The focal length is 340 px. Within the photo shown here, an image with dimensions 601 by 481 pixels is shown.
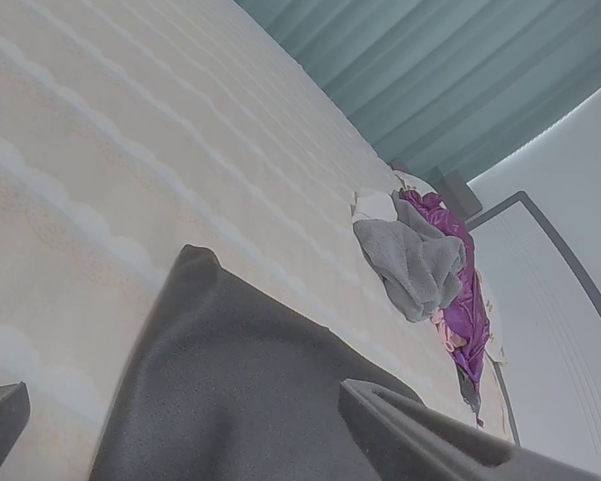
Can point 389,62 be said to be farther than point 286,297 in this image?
Yes

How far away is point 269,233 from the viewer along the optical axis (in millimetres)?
297

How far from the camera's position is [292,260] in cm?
30.6

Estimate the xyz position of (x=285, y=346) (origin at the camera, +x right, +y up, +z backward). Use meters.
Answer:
(-0.007, -0.062, -0.200)

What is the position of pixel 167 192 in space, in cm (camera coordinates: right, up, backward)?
(-8.6, 3.2, -21.0)

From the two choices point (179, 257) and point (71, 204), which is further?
point (179, 257)

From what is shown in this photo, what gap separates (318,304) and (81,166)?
0.224 m

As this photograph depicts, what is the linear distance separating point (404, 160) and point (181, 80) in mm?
1653

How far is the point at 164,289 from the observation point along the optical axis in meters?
0.162

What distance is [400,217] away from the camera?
0.632 metres

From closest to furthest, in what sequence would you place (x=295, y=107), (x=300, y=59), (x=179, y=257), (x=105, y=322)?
(x=105, y=322) → (x=179, y=257) → (x=295, y=107) → (x=300, y=59)

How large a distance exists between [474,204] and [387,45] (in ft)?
2.800

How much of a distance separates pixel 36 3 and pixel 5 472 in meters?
0.327

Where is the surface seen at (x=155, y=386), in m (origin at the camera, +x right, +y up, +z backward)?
(-0.056, -0.061, -0.124)

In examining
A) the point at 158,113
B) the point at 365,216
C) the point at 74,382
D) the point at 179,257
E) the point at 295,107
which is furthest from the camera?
the point at 295,107

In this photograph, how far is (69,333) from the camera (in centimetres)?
11.3

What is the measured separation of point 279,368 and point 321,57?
1.550 m

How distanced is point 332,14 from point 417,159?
33.09 inches

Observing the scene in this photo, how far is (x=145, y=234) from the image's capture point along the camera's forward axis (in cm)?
17.6

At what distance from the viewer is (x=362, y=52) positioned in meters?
1.444

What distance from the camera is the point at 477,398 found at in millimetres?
677

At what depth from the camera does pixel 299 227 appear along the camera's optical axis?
1.173ft

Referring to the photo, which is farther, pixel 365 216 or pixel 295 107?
pixel 295 107
